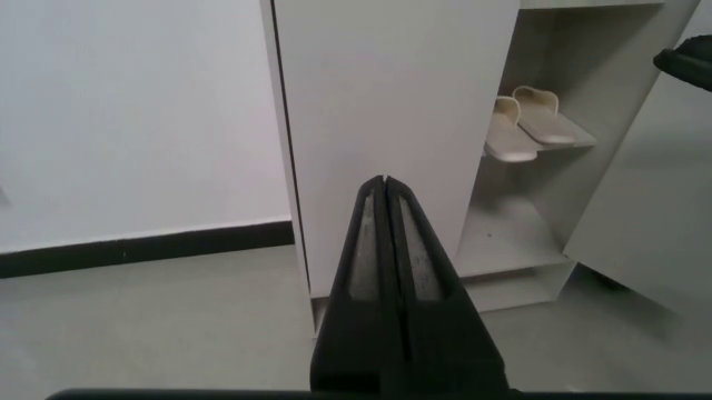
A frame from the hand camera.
Q1. If I drew a straight line from the bottom shelf @ (501, 239) to the surface at (520, 241), how long would it be (inches)? Leave out the unit.
A1. 1.4

Q2. What is the direct line distance between the surface at (364, 25) and the surface at (305, 278) (inches)? Leave out the unit.
A2. 14.5

Q3. What distance separates the bottom shelf @ (501, 239) from the camera (inches)? Leave out the unit.
A3. 28.1

Q4. Which is farther away in this picture, the surface at (130, 33) or the surface at (205, 290)?
A4. surface at (205, 290)

